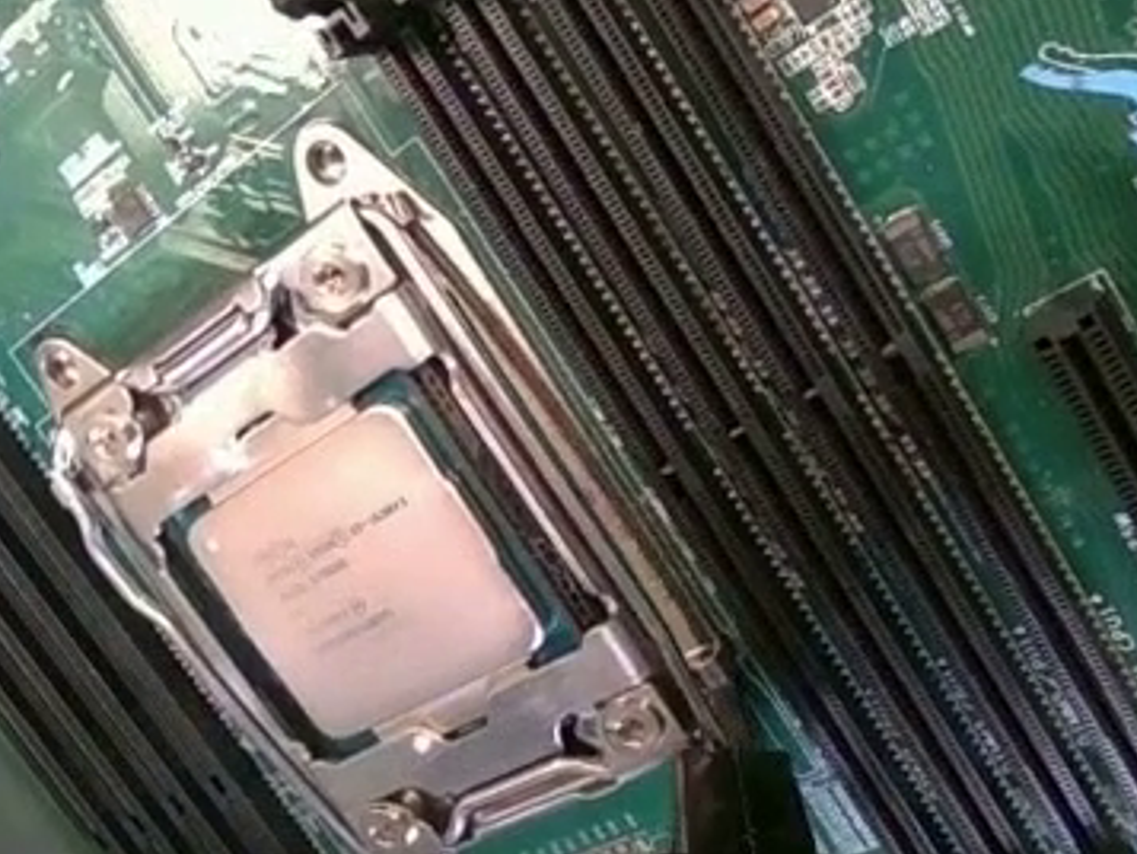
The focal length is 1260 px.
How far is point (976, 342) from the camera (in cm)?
14.0
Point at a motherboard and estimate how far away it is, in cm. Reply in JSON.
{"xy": [957, 84], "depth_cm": 13.3}
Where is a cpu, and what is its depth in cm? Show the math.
Position in the image: (371, 568)
Endpoints: (278, 458), (444, 696)
Apparent size = √((444 − 278)² + (696 − 458)²) = 290 px
Physical size ≈ 4.0 cm
Distance = focal length × physical size / apparent size = 1260 × 4.0 / 290 = 17.4 cm
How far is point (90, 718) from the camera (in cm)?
20.4
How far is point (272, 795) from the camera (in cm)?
20.3
